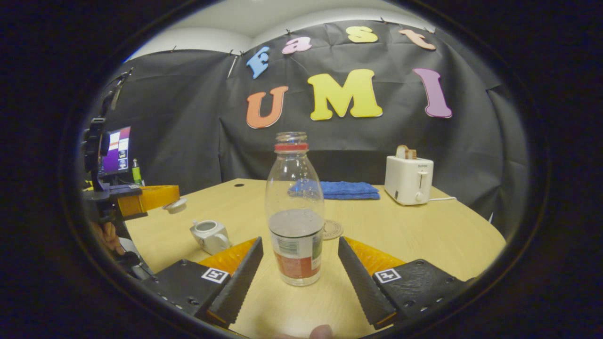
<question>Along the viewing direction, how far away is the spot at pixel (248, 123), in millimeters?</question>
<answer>917 millimeters</answer>
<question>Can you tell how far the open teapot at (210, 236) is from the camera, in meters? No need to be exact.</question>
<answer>0.19 meters</answer>
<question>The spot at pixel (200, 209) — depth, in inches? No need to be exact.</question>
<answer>17 inches</answer>
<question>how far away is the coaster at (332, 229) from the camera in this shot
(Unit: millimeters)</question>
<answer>318 millimeters</answer>
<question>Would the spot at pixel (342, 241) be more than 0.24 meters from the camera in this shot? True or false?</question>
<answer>false</answer>
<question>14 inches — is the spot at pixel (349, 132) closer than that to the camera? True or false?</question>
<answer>false</answer>
